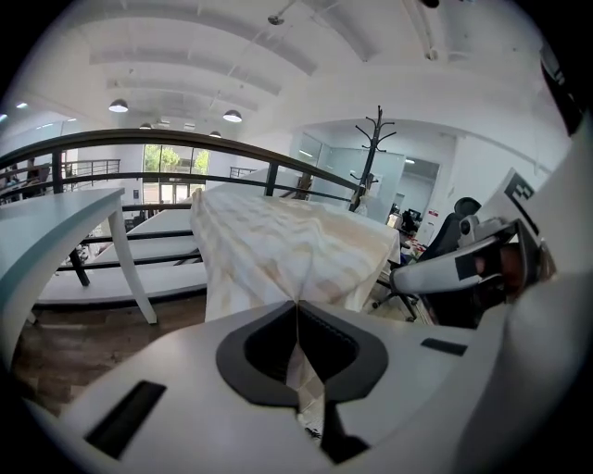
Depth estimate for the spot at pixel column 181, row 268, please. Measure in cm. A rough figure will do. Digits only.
90
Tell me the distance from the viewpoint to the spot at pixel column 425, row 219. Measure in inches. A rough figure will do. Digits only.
96
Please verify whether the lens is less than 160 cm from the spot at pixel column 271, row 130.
nope
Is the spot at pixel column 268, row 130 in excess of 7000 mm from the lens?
nope
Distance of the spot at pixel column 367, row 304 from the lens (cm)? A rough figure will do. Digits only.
118
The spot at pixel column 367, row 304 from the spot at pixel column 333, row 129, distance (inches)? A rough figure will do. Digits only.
137
